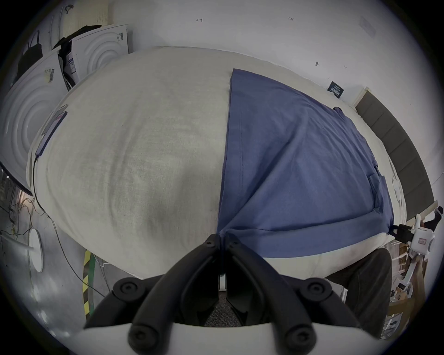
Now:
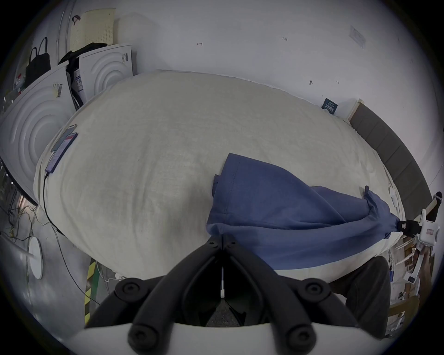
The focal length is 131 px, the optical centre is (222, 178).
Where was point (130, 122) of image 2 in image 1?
[120, 91]
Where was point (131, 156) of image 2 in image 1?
[116, 123]
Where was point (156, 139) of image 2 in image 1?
[144, 104]
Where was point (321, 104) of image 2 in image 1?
[327, 87]
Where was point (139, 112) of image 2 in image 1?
[130, 82]
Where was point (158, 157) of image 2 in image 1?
[145, 121]
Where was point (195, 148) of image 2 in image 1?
[188, 111]
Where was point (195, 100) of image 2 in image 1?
[192, 68]
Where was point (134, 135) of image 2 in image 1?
[122, 103]
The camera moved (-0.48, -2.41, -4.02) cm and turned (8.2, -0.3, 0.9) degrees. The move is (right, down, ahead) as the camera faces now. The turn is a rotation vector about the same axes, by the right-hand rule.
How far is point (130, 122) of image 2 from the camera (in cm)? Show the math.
Match in image 1: (120, 91)
Lens distortion: too large to triangulate
Depth by eye ≈ 28.1 cm
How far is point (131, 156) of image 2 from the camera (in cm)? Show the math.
Match in image 1: (116, 123)
Lens distortion: too large to triangulate
Depth by eye ≈ 21.8 cm
